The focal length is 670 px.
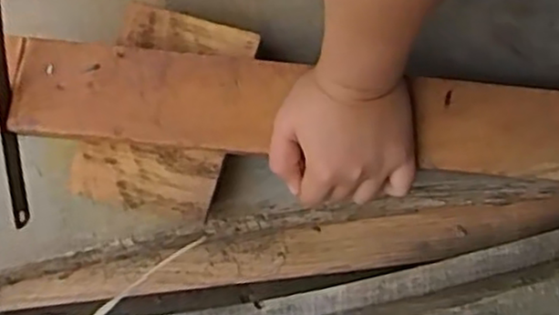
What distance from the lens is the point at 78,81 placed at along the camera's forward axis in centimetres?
51.6

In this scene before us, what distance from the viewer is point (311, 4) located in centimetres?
57.8

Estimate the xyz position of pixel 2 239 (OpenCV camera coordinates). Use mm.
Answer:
(-212, 62, 581)

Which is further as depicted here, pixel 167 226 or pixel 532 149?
pixel 167 226

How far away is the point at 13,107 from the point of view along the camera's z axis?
51.3 centimetres

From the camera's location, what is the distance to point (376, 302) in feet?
1.783

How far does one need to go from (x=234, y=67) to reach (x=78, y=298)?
239 millimetres

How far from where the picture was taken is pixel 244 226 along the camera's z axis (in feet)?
1.847

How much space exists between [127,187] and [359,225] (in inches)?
7.62

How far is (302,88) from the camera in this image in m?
0.472

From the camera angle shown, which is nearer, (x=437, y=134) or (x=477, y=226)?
(x=437, y=134)

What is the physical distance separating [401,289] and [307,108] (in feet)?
0.584

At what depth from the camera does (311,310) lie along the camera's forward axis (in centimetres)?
55.3

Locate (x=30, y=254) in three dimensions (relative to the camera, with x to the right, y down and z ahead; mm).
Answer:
(-189, 73, 574)

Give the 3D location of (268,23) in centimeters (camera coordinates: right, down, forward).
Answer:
(-0.9, -11.6, 58.3)

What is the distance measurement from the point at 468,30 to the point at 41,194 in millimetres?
371

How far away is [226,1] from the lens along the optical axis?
0.587 m

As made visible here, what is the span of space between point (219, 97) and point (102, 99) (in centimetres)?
8.2

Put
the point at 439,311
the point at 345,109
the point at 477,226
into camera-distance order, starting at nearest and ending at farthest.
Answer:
the point at 345,109 < the point at 439,311 < the point at 477,226

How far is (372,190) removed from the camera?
499mm

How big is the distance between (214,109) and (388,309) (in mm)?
204

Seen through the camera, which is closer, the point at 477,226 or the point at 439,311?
the point at 439,311

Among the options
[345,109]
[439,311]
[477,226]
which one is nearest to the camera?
[345,109]
